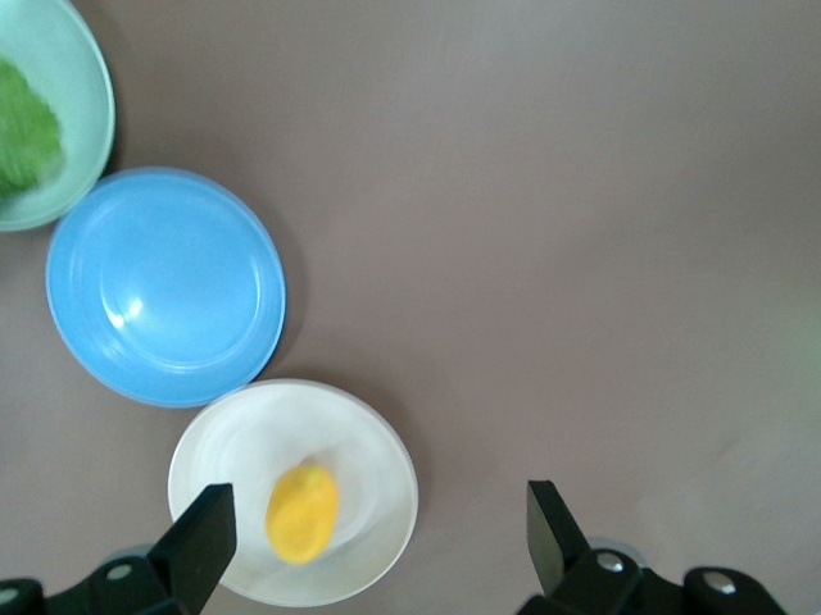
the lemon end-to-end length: 3 in
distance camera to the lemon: 17 in
